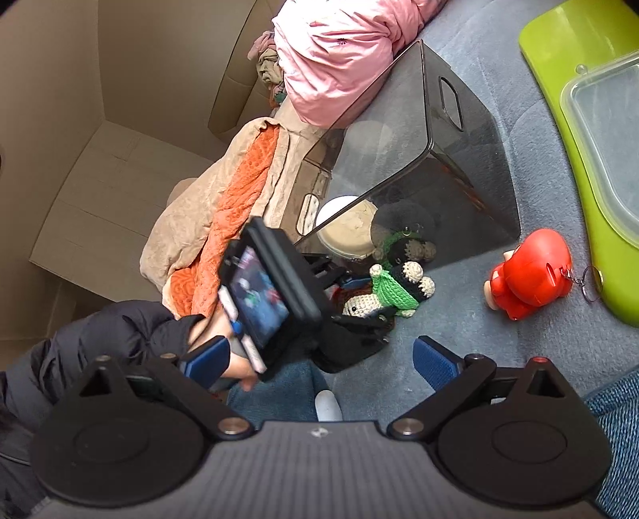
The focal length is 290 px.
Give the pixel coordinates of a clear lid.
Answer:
(591, 132)

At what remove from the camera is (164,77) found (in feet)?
7.00

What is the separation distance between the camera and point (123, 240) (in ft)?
9.36

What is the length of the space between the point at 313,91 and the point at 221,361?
2.523 ft

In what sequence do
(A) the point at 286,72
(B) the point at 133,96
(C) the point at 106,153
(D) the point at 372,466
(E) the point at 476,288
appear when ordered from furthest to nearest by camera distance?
(C) the point at 106,153 → (B) the point at 133,96 → (A) the point at 286,72 → (E) the point at 476,288 → (D) the point at 372,466

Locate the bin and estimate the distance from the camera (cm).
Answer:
(431, 152), 17.8 cm

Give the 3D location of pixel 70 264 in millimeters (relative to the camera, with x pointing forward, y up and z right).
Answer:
(2564, 63, -2921)

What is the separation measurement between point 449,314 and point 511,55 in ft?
1.19

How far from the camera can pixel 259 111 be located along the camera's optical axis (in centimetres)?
231.8

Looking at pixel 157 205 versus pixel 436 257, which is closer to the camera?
pixel 436 257

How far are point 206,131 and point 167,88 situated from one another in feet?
2.25

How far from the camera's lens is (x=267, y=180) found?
98.3cm

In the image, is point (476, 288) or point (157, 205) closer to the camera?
point (476, 288)

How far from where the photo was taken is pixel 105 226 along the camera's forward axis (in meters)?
2.77

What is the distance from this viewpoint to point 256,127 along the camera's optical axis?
1052 mm

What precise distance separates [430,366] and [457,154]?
0.16m

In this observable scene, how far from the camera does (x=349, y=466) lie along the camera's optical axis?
4.6 cm

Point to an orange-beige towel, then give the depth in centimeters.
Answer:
(232, 204), 94.2 centimeters

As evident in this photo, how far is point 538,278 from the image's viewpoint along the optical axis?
0.491 ft

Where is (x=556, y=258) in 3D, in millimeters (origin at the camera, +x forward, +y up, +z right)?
(143, 7, 147)

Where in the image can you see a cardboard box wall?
(96, 100)
